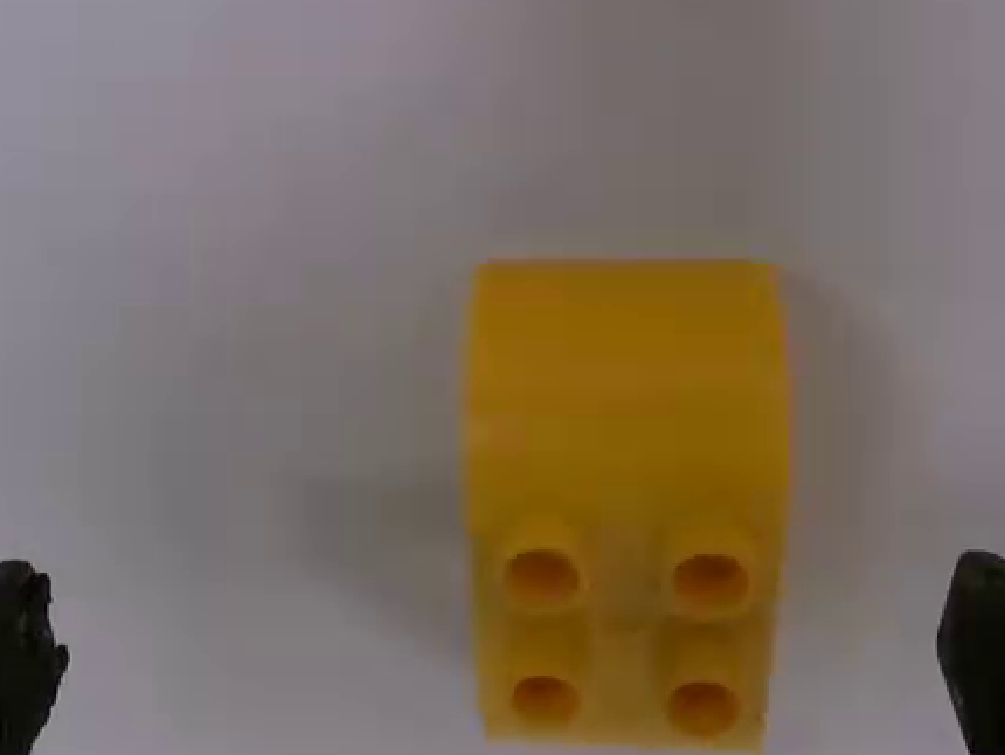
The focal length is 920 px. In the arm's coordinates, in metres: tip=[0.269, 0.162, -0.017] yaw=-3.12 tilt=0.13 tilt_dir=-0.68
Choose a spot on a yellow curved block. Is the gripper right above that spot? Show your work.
Yellow curved block: at (627, 501)
Spot straight below the gripper: (498, 611)
Offset right in the picture ≈ 0.012 m
Offset up in the picture ≈ 0.016 m
Picture right, in the arm's axes = (cos(yaw), sin(yaw)) = (cos(-3.12), sin(-3.12)) = (-1.000, -0.022)
Picture up, in the arm's axes = (-sin(yaw), cos(yaw)) = (0.022, -1.000)
Move = offset right * picture right + offset up * picture up = 0.012 * (-1.000, -0.022) + 0.016 * (0.022, -1.000) = (-0.012, -0.016) m
New position = tip + move = (0.269, 0.162) + (-0.012, -0.016) = (0.257, 0.146) m
Length of the move = sqrt((-0.012)^2 + (-0.016)^2) = 0.02000 m
Lined up (within 0.02 m)? 0.02000 >= 0.02, so no
